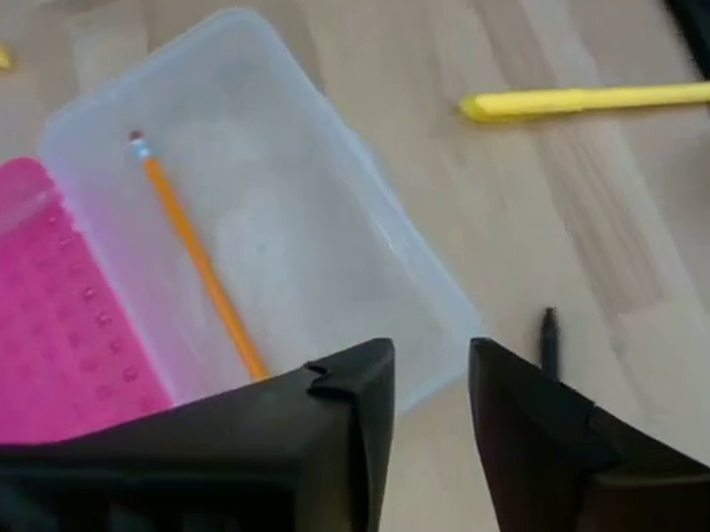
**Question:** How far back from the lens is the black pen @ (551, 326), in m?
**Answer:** ~0.245 metres

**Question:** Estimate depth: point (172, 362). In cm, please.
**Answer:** ~26.4 centimetres

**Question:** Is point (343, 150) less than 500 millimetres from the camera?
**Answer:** Yes

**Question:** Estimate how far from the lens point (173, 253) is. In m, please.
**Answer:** ~0.275 metres

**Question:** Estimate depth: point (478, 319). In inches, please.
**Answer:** ~9.9 inches

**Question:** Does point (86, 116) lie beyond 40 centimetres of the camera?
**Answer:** No

